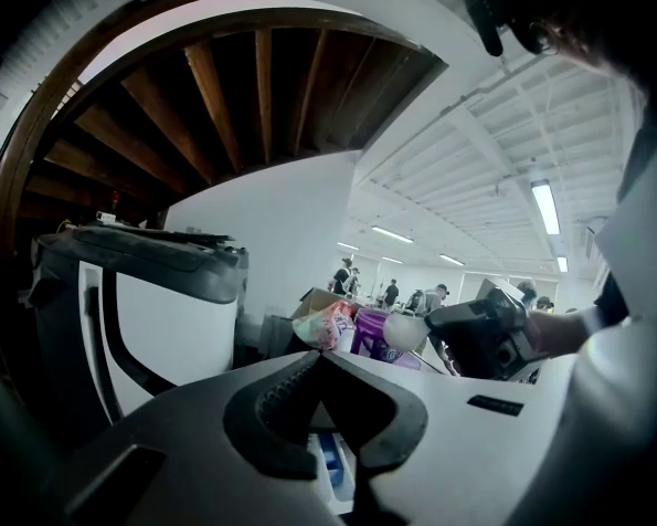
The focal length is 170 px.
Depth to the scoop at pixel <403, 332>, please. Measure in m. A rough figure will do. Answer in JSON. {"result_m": 0.17}
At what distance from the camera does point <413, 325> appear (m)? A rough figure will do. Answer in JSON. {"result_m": 0.18}
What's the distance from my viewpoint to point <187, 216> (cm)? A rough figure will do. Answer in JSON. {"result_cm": 124}
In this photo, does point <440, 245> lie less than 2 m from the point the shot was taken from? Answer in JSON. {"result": false}
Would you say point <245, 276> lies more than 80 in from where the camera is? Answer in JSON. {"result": false}
